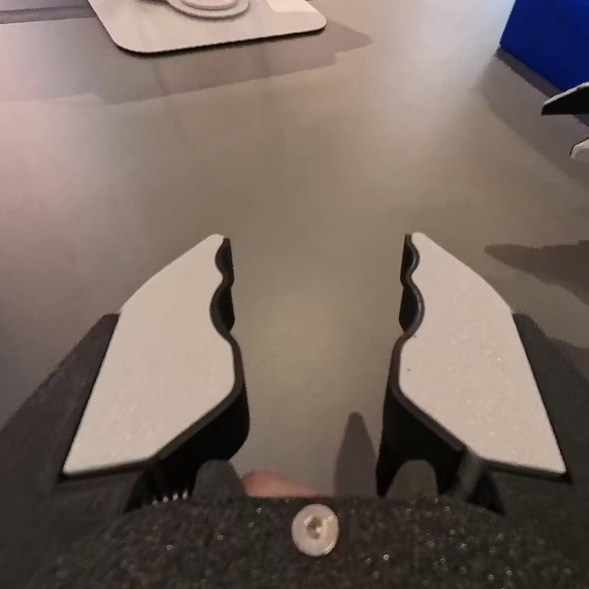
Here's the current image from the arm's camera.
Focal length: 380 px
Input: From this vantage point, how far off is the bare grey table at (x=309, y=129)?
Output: The distance from the camera to the bare grey table at (x=309, y=129) comes out to 30.5 centimeters.
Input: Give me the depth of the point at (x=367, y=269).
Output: The z-distance from the camera to the point at (x=367, y=269) is 23.7 centimeters.
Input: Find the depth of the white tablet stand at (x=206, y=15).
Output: The white tablet stand at (x=206, y=15) lies at roughly 37.5 centimeters from the camera.
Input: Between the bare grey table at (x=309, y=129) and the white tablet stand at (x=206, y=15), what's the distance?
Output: The white tablet stand at (x=206, y=15) lies at a distance from the bare grey table at (x=309, y=129) of about 19.3 centimeters.
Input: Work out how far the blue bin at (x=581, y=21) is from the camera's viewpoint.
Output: Seen from the camera, the blue bin at (x=581, y=21) lies at a depth of 33.5 centimeters.
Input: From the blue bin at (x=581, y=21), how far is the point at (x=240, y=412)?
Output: distance from the blue bin at (x=581, y=21) to the point at (x=240, y=412) is roughly 48.6 centimeters
